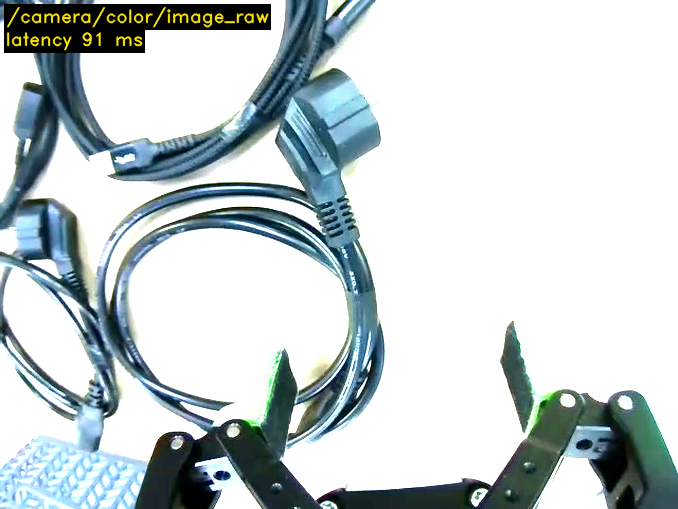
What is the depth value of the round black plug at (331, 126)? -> 133 mm
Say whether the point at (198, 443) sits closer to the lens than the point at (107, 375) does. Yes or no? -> Yes
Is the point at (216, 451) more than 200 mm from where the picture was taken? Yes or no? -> No
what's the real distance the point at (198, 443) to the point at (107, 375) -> 162 mm
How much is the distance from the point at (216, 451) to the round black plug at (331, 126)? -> 112 mm
